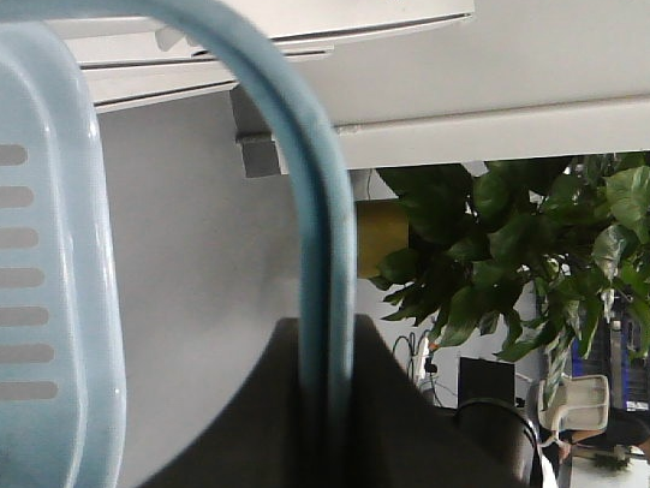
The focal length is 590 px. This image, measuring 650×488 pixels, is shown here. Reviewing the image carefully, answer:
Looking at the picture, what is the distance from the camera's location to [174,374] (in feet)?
4.863

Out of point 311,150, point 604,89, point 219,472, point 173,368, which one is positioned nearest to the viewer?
point 219,472

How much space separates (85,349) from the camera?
0.870ft

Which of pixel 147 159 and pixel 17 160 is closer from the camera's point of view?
pixel 17 160

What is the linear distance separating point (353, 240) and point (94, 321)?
0.191m

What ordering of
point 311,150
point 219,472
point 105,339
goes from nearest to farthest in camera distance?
point 219,472 → point 311,150 → point 105,339

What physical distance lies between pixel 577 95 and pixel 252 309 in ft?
3.499

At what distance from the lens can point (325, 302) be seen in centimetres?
9.2

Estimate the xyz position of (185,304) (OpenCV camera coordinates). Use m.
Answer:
(-0.352, 0.153, 1.501)

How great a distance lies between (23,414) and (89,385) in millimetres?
34

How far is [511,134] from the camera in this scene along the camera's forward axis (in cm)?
128.7

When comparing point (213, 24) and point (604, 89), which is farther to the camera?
point (604, 89)

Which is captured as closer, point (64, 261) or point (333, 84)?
point (64, 261)

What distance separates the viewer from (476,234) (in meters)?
1.677

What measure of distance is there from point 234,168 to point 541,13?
35.01 inches

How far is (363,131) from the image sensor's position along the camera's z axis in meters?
1.438

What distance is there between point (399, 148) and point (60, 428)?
122.3 centimetres

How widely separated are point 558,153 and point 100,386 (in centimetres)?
118.8

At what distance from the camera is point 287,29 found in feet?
1.685

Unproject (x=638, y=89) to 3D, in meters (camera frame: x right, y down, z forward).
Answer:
(0.620, -0.306, 1.158)

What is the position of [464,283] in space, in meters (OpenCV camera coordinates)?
(0.417, 0.117, 1.776)

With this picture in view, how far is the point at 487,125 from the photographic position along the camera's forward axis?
1302 millimetres

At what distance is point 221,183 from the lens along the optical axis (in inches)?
63.40
